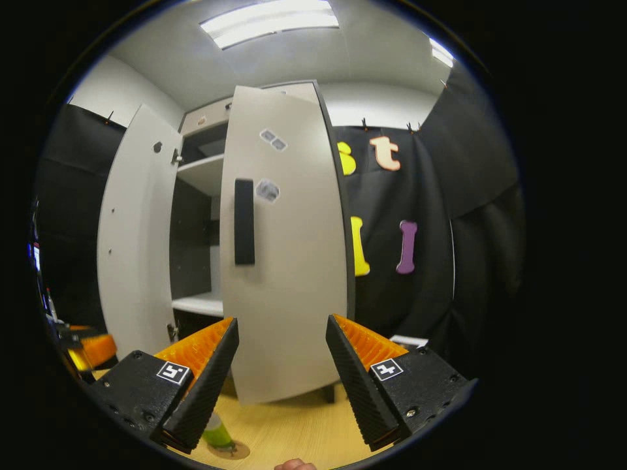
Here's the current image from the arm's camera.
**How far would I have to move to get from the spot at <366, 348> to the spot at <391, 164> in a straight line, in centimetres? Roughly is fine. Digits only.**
103

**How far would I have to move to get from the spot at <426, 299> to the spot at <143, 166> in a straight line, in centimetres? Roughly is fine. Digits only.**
129

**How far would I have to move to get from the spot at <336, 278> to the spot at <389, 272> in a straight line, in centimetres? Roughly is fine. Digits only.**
59

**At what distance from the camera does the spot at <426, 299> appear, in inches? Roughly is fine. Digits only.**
32

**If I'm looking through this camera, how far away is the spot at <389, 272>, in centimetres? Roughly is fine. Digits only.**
83

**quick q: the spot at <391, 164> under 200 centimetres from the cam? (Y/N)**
Y.

